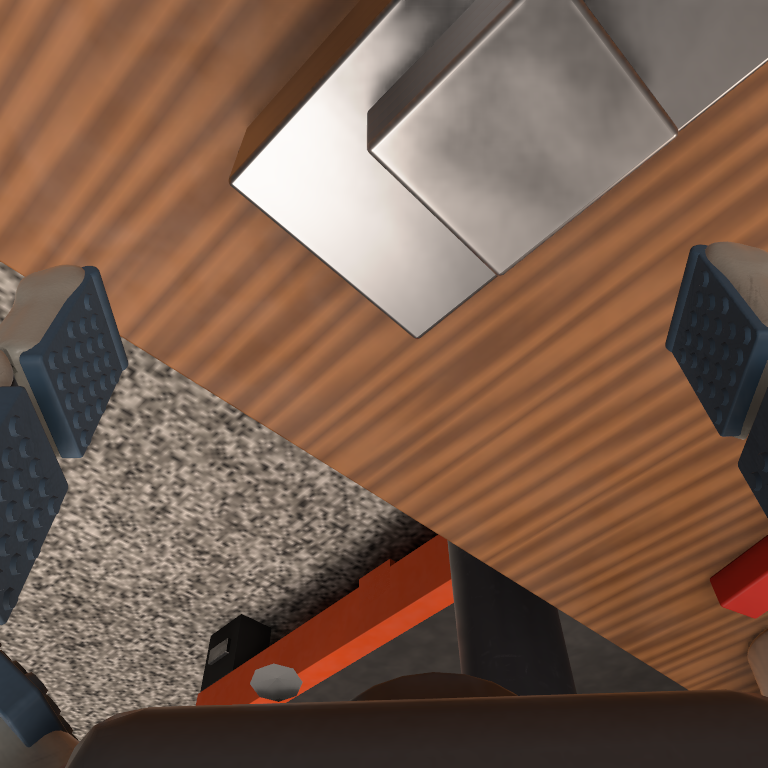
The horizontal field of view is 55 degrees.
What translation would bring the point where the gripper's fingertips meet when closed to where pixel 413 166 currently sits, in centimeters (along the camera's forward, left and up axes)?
(5.0, -0.6, 4.1)

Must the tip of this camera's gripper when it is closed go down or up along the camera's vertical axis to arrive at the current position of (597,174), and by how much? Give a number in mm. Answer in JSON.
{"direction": "up", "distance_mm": 40}

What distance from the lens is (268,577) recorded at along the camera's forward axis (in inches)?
71.44

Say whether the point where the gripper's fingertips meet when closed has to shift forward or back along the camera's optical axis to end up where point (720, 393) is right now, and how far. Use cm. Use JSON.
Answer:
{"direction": "back", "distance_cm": 1.8}

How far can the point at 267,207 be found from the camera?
0.741 feet

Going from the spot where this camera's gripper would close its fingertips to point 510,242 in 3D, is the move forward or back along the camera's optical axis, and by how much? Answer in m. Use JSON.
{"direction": "forward", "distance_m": 0.064}

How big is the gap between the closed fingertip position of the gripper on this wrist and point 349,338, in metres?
0.175

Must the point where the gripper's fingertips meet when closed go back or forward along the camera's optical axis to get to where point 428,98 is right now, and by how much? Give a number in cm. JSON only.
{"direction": "forward", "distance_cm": 3.9}

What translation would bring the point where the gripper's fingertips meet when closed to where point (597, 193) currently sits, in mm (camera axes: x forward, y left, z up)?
(55, -55, 35)

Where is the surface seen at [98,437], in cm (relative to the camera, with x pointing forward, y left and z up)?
(150.6, 58.9, -11.0)

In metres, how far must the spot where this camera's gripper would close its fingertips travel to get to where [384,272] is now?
0.104

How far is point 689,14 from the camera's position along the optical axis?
19.3 centimetres

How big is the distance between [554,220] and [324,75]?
75 mm

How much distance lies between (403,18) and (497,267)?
2.78 inches

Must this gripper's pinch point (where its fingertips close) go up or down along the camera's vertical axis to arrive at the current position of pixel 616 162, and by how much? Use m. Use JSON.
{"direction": "up", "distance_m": 0.042}

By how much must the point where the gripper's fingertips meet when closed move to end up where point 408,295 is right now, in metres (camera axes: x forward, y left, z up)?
(0.108, -0.006, 0.015)

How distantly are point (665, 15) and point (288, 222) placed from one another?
0.120 m

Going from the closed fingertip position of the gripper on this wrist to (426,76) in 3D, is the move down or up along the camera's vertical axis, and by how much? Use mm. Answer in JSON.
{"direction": "up", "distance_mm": 61}

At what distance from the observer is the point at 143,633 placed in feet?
6.438

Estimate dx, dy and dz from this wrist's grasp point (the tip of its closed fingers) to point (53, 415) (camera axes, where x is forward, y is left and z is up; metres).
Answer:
(-0.021, 0.055, -0.020)
